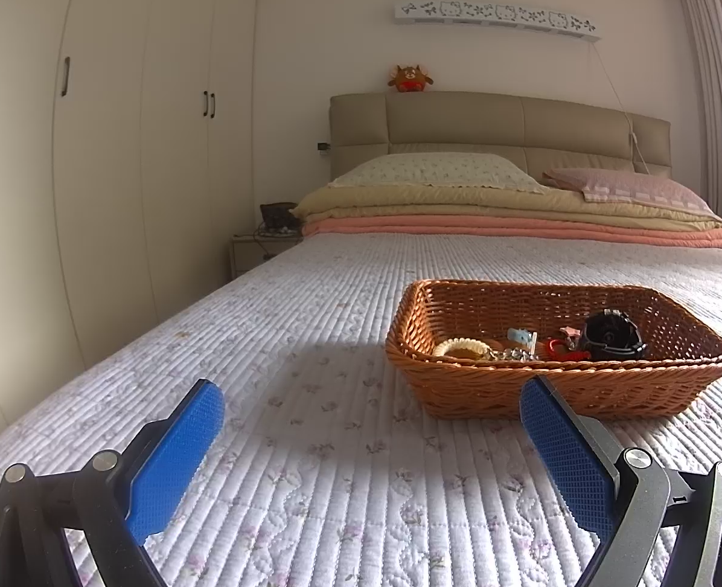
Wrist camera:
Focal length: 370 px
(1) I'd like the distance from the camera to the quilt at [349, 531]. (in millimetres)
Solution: 166
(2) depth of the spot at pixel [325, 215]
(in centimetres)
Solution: 121.4
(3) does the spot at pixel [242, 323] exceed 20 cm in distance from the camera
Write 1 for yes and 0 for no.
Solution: 1
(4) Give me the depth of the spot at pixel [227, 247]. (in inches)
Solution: 70.0
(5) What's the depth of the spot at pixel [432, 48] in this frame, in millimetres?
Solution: 1630
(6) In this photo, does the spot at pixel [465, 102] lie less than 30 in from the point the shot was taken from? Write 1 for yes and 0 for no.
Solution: 0
